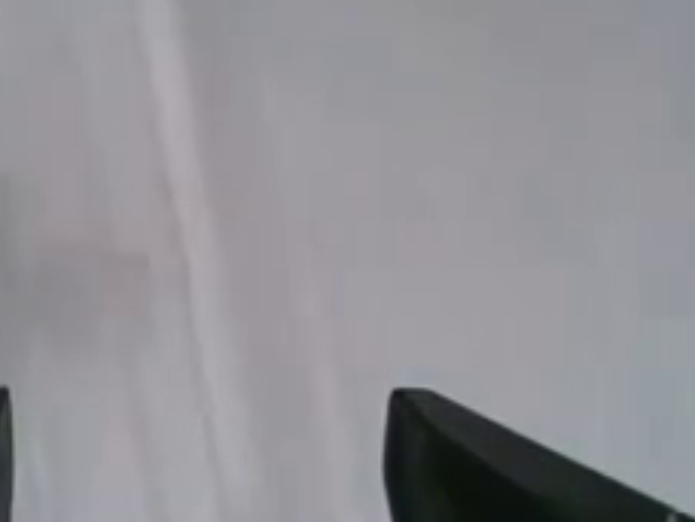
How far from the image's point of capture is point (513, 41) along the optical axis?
0.321 meters

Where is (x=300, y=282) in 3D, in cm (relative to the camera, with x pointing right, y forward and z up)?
(-1.5, 30.0, -0.6)

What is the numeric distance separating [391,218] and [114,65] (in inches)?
3.72

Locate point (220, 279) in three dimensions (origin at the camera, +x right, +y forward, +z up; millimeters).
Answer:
(-37, 291, -5)

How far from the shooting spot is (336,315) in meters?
0.305

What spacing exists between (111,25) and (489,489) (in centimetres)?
21.9

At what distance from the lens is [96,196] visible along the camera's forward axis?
0.276 meters

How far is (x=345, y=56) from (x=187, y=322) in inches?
3.57

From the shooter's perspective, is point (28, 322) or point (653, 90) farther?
point (653, 90)

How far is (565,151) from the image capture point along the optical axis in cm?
33.0

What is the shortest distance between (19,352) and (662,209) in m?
0.205

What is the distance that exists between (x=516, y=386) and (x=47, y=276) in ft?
0.490

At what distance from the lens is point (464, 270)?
12.59 inches

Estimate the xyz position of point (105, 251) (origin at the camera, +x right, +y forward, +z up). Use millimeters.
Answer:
(-69, 277, 3)

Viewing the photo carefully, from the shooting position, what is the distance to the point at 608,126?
335mm

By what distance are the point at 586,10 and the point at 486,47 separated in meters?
0.035

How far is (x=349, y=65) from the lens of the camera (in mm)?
302

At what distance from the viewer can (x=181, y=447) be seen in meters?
0.289

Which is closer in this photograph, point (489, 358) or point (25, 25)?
point (25, 25)

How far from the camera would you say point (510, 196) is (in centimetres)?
32.4
